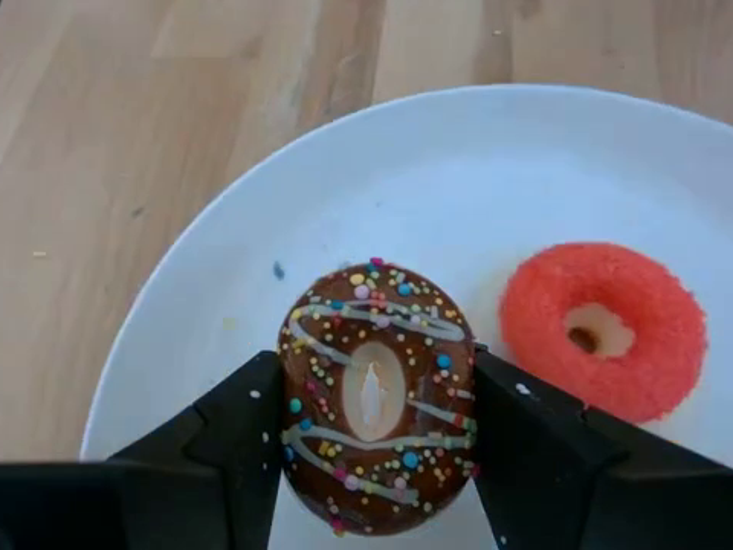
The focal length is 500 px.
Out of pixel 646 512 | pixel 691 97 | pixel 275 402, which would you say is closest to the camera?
pixel 646 512

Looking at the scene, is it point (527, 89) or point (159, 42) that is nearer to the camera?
point (527, 89)

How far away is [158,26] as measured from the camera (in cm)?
20.0

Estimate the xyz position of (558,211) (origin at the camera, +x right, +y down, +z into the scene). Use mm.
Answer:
(50, -17, 135)

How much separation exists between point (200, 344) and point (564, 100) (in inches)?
4.61

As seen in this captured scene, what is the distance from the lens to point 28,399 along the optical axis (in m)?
0.14

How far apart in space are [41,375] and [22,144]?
96mm

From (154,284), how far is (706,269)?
0.14m

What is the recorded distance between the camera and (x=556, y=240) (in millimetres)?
134

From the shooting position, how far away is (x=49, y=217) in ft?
0.54

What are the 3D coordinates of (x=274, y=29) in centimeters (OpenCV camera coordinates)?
(-3.7, -9.7, 19.3)

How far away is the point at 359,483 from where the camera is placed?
3.39 inches

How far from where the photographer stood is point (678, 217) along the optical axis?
131 millimetres

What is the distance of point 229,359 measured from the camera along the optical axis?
121mm

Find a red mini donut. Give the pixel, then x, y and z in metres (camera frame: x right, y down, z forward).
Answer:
[603, 327], at (0.053, 0.012, 0.117)

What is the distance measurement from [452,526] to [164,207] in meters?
0.13

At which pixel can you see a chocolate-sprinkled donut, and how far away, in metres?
[377, 396], 0.094 metres

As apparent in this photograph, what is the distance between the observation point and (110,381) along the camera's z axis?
0.381 ft
